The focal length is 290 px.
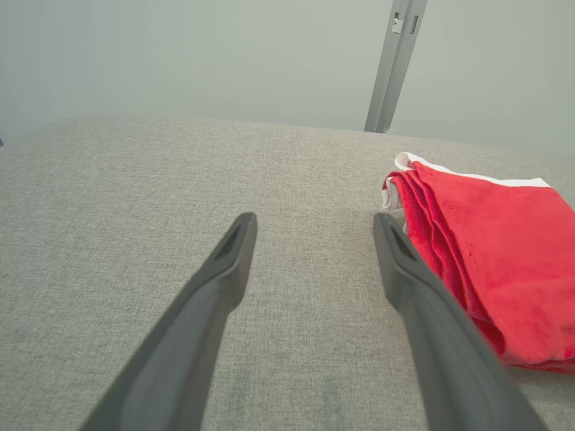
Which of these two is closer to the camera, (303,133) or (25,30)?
(303,133)

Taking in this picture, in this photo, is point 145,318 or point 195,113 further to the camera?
point 195,113

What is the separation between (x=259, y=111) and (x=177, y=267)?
55.1cm

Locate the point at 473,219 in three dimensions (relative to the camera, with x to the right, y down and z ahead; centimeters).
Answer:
(11.8, 0.3, 18.0)

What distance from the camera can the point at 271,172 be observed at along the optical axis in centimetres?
29.1

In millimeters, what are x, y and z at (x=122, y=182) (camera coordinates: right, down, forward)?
(-146, -29, 266)

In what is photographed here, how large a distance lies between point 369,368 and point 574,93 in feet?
2.828

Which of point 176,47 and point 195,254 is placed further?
point 176,47

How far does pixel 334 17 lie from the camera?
553 millimetres

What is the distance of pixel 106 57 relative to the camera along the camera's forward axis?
2.004 feet

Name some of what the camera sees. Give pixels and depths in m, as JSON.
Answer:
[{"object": "red garment", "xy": [521, 269], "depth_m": 0.161}]

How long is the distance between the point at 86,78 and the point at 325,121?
21.00 inches

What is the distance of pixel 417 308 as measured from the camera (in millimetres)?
74

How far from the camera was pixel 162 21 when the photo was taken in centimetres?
56.7

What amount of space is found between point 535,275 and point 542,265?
14 millimetres

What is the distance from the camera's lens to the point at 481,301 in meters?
0.136

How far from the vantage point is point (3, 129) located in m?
0.714

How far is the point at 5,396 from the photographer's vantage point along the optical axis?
144 mm
